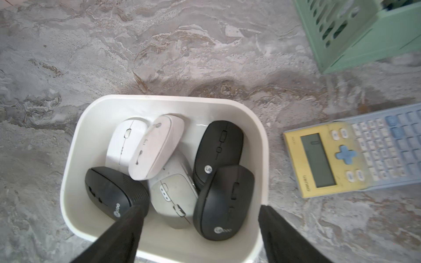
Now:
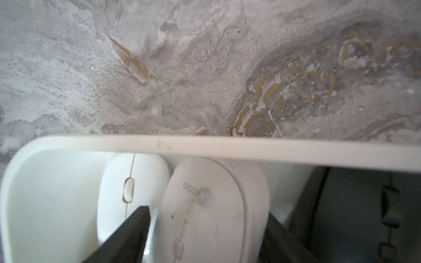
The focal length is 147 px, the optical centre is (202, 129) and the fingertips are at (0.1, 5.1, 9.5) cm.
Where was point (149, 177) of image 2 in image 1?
[138, 129]
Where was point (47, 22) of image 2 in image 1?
[104, 62]
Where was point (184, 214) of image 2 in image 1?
[149, 130]
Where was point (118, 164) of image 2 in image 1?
[124, 123]
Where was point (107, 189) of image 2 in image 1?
[117, 132]
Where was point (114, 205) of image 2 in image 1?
[119, 139]
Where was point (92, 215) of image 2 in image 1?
[105, 146]
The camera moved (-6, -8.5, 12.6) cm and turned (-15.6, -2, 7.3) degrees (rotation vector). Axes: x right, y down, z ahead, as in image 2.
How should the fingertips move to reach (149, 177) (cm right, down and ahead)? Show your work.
Same point in image 1: (138, 129)
Lens distortion: small
Corrected for the turn = (138, 129) rotated by (15.6, 2, -7.3) degrees = (140, 97)
Shift in y = 97 - 177 = -80 px
Pixels from centre = 97 - 129 = -32 px
Depth = (focal length * move down - pixels from centre * move ahead) / shift = (147 * (-8.5) - (-32) * 12.6) / (-80) = (-1249.5 - (-403.2)) / (-80) = -846.3 / (-80) = 10.6 cm
Right of the camera: about -3.8 cm
Down from the camera: about 3.2 cm
Offset = (right, down, depth) - fingertips = (-3.8, 3.2, 10.6) - (0.1, 5.1, 9.5) = (-3.9, -1.9, 1.1) cm
Is that point where the fingertips would close? no
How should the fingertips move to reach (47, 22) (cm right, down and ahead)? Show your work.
Same point in image 1: (104, 62)
Lens distortion: small, but non-square pixels can throw off triangulation
Depth: about 14.8 cm
Right of the camera: about -15.6 cm
Down from the camera: about -10.1 cm
Offset = (right, down, depth) - fingertips = (-15.6, -10.1, 14.8) - (0.1, 5.1, 9.5) = (-15.7, -15.2, 5.3) cm
Is that point where the fingertips would close? no
